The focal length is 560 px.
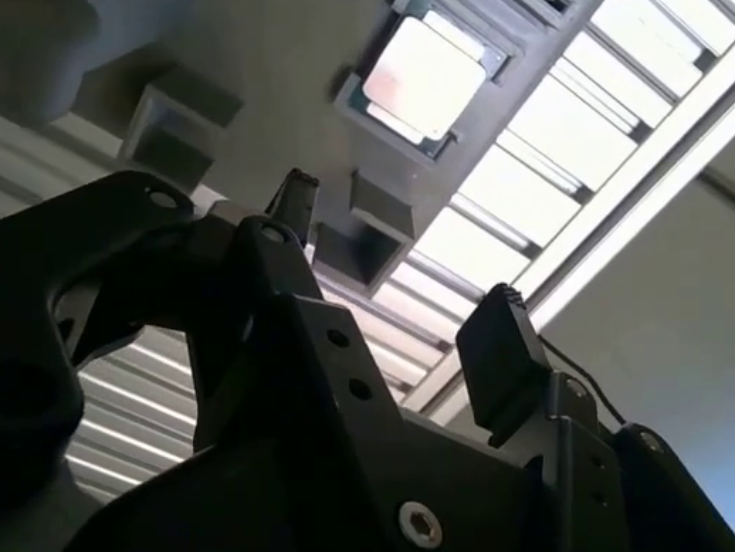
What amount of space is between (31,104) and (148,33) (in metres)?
0.088

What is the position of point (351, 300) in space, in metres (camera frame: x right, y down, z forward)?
(-0.009, 0.014, 0.323)

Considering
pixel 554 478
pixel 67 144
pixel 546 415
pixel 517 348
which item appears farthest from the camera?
pixel 67 144

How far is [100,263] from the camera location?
0.276 feet

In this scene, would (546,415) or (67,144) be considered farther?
(67,144)

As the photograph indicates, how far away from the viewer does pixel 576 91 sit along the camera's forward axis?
260mm

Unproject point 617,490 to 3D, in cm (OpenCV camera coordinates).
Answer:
(3.9, 3.4, 8.6)

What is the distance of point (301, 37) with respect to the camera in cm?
24.2

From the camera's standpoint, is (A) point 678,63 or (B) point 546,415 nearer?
(B) point 546,415

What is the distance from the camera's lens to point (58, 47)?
11.7cm

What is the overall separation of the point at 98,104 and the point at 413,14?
14.8 centimetres

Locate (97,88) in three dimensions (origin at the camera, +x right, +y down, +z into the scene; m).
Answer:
(-0.122, -0.085, 0.254)

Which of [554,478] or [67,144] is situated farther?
[67,144]

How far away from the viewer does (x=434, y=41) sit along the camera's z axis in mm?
228

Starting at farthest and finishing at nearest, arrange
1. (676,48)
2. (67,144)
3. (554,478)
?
(67,144) → (676,48) → (554,478)

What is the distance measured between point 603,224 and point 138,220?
0.262 m

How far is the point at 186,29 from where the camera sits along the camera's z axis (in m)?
0.240

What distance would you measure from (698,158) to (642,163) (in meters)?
0.028

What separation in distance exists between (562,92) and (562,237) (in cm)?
7.8

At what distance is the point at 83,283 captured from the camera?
0.081 meters

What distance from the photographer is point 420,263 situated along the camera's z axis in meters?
0.309

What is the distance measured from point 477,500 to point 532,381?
50 mm

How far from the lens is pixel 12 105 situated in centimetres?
12.1
